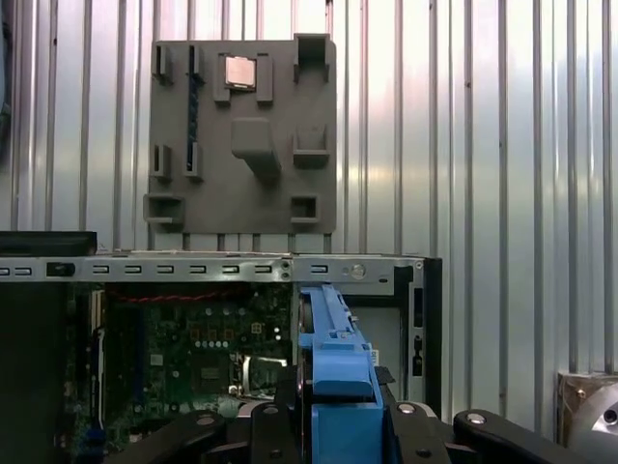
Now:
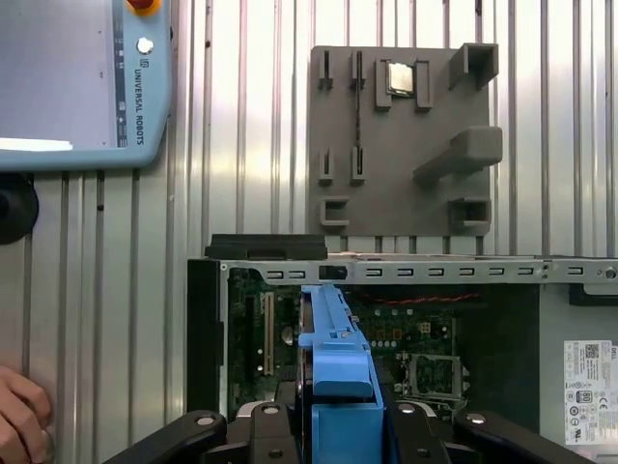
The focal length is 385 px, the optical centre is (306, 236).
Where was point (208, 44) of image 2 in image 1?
[55, 42]
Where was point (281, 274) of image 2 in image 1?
[7, 270]
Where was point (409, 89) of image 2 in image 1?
[250, 83]
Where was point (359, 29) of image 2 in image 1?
[205, 22]
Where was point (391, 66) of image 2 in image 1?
[229, 59]
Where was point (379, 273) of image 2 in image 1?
[107, 270]
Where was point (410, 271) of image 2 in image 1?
[139, 268]
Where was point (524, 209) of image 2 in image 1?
[376, 205]
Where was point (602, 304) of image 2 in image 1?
[359, 304]
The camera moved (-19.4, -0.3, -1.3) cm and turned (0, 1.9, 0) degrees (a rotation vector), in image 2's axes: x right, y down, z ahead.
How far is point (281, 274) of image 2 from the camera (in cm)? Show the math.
Same point in image 1: (7, 270)
Lens distortion: small
Without the rotation = (7, 270) rotated by (0, -1.9, 0) degrees = (-14, 271)
Disparity in x = -14 − 281 = -295 px
Pixels from centre = -14 − 306 = -320 px
Depth = (focal length × move right − pixels from centre × move ahead) ÷ disparity = (385 × (-19.4) − (-320) × (-1.3)) ÷ (-295) = (-7469 − 416) ÷ (-295) = -7885 ÷ (-295) = 26.7 cm
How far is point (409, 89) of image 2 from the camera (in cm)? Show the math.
Same point in image 1: (250, 83)
Lens distortion: small
Without the rotation = (250, 83) rotated by (0, -1.9, 0) degrees = (237, 82)
Disparity in x = 237 − 409 = -172 px
Pixels from centre = 237 − 306 = -69 px
Depth = (focal length × move right − pixels from centre × move ahead) ÷ disparity = (385 × (-19.4) − (-69) × (-1.3)) ÷ (-172) = (-7469 − 89.7) ÷ (-172) = -7558.7 ÷ (-172) = 43.9 cm
